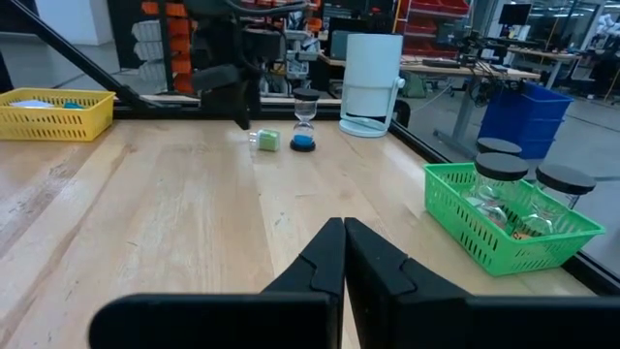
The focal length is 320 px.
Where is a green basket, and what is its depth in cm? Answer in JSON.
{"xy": [507, 256], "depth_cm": 29.0}
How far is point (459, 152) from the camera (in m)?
2.686
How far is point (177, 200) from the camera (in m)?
0.381
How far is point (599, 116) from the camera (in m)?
4.063
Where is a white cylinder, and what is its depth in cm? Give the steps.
Position in the image: (373, 48)
Endpoints: (369, 115), (375, 34)
Span in the image = √((375 − 369)² + (115 − 34)²) = 81 px
True span ≈ 14.6 cm
Depth = focal length × true span / span in the image = 320 × 14.6 / 81 = 57.7 cm
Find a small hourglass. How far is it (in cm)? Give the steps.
Position in the image: (306, 95)
Endpoints: (302, 151), (306, 89)
Span in the image = √((306 − 302)² + (151 − 89)²) = 62 px
True span ≈ 10.2 cm
Depth = focal length × true span / span in the image = 320 × 10.2 / 62 = 52.6 cm
